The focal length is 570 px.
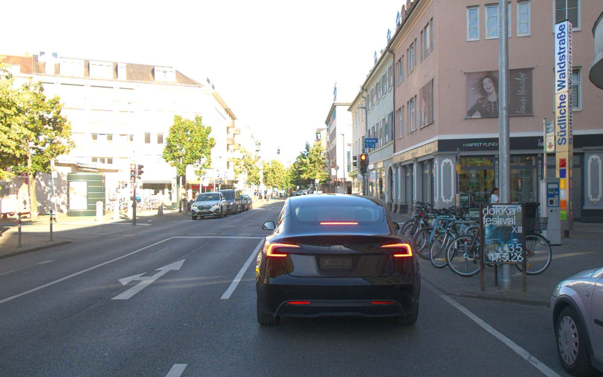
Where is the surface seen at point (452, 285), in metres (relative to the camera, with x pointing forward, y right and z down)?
(9.03, 2.43, 1.49)

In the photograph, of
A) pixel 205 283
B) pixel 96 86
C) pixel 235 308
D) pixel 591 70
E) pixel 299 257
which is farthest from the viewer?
pixel 96 86

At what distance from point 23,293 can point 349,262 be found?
593 centimetres

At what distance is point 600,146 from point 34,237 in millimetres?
23529

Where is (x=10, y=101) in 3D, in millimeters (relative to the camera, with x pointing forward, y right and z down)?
(21513, -10895, -3106)

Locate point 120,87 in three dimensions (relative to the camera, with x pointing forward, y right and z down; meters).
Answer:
(80.65, -25.53, -13.64)

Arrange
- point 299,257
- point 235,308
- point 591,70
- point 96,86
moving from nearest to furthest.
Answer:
point 299,257 → point 235,308 → point 591,70 → point 96,86

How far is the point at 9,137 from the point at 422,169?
20869 millimetres

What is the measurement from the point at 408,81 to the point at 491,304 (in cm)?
2830

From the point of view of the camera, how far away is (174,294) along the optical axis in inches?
334

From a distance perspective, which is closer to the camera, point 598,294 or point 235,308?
point 598,294

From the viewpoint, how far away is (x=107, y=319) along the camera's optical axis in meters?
6.93

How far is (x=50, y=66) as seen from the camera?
265 ft

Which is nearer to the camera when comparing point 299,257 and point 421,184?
point 299,257

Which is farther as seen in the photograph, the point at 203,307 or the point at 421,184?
the point at 421,184

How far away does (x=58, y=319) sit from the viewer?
272 inches

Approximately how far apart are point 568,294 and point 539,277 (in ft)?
16.4

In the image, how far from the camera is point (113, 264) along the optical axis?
12.5 meters

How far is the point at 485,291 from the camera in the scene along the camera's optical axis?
27.3ft

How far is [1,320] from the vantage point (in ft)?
23.0

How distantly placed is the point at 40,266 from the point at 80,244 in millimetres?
6046

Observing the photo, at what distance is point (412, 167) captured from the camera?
1379 inches

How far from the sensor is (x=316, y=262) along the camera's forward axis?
569cm
